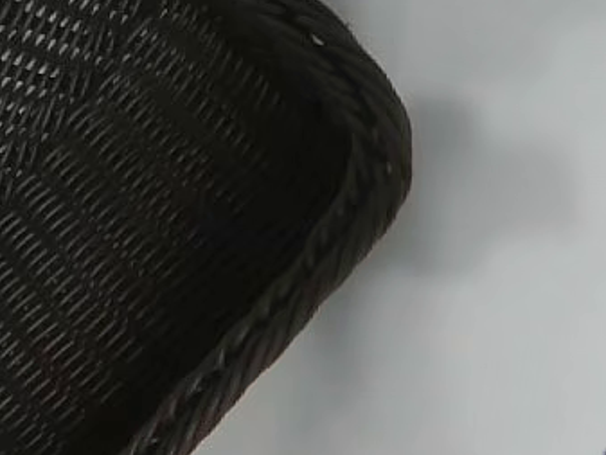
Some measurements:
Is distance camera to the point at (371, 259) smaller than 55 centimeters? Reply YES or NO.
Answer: YES.
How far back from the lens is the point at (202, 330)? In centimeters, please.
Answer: Roughly 37.2 centimeters.
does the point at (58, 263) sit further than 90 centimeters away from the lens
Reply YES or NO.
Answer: NO.
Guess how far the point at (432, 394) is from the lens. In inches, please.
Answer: Roughly 13.2 inches.
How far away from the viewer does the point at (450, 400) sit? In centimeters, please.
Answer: Roughly 33.3 centimeters.
